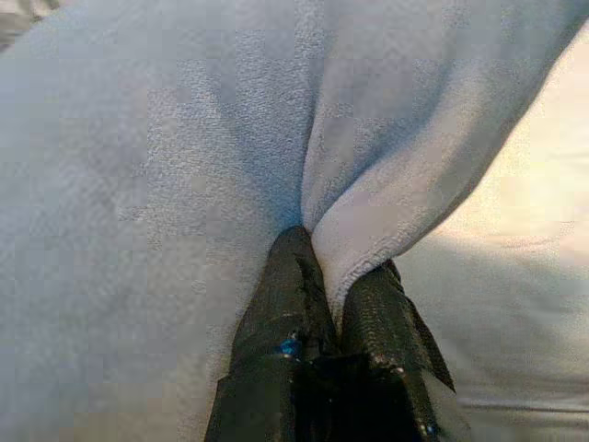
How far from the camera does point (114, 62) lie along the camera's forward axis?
0.283 ft

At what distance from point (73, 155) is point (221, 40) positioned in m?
0.043

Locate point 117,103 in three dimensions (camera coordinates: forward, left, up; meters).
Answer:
(0.085, 0.041, 0.026)

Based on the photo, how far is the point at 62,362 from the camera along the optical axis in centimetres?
7.2

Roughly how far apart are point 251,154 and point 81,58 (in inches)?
1.78

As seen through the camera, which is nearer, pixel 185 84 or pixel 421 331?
pixel 421 331

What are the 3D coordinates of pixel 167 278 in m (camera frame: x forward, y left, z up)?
(0.082, 0.028, -0.014)

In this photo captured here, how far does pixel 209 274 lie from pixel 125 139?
0.036m

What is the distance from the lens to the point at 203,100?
90 millimetres

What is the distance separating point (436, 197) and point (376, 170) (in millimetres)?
16

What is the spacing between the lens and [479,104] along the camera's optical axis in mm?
73

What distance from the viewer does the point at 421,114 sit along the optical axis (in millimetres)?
77

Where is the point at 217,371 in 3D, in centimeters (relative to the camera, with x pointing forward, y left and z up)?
(7.9, 1.7, -3.3)

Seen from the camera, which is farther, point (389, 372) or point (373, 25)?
point (373, 25)

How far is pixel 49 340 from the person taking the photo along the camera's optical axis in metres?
0.073

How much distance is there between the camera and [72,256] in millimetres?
76

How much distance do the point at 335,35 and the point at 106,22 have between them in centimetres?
5.5

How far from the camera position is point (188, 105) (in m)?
0.089

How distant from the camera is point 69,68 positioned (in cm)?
8.6
